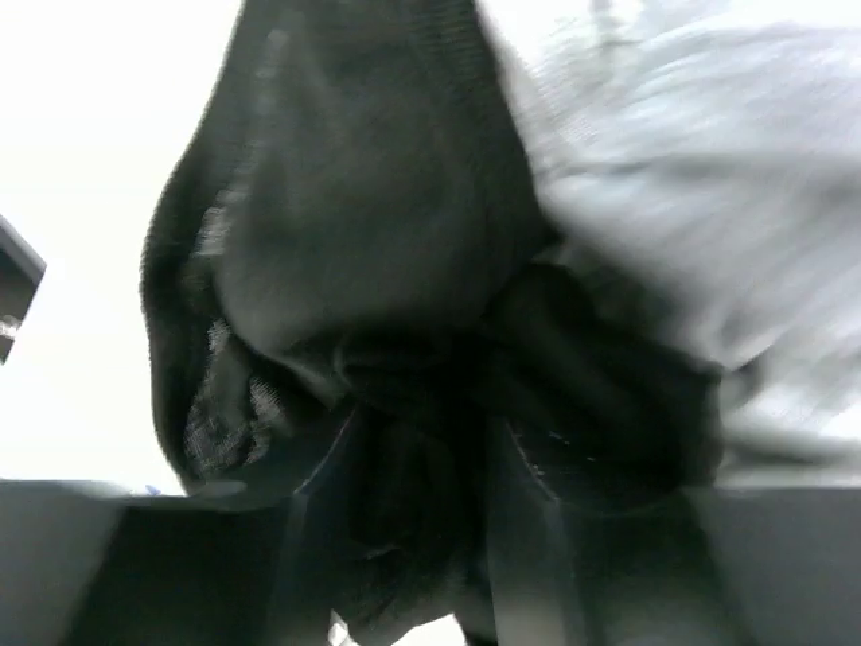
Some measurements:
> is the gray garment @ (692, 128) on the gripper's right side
Yes.
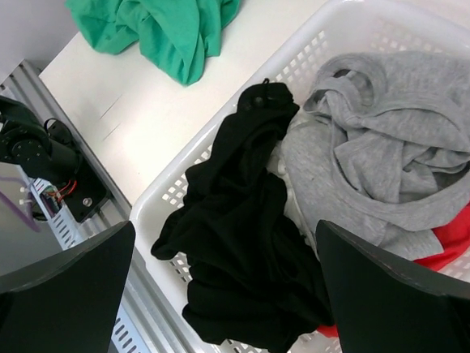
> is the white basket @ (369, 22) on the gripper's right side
Yes.
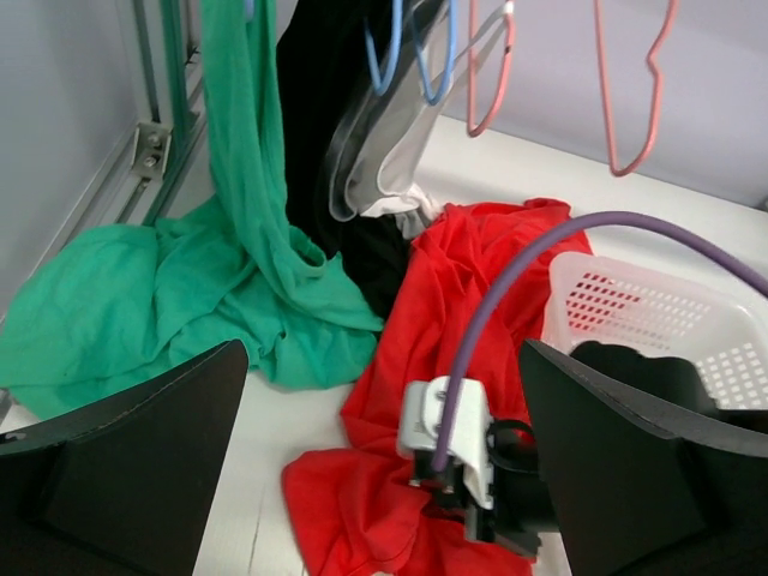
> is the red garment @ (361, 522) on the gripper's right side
No.
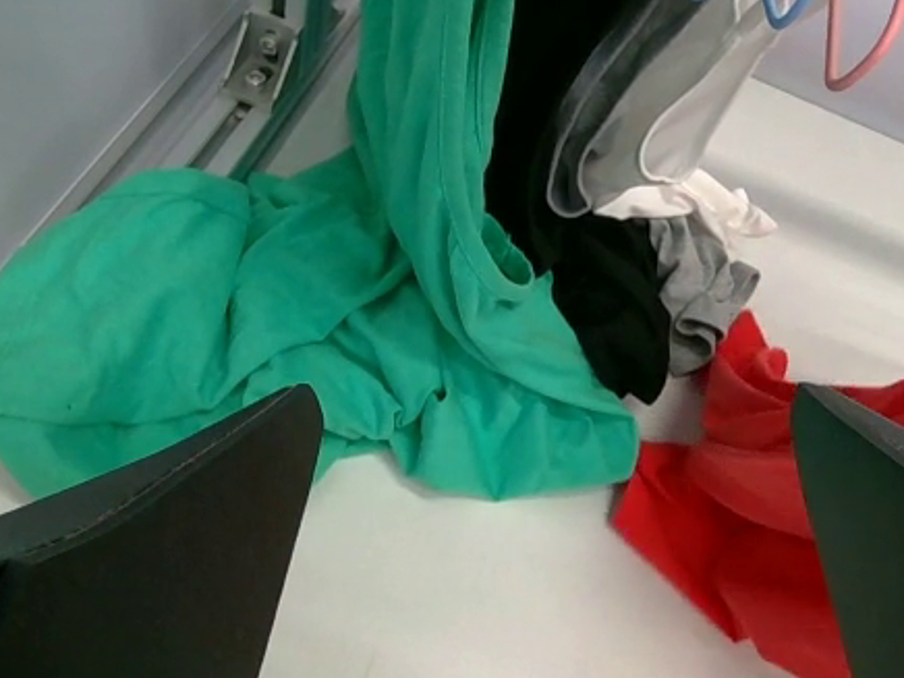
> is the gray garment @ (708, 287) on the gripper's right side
Yes.
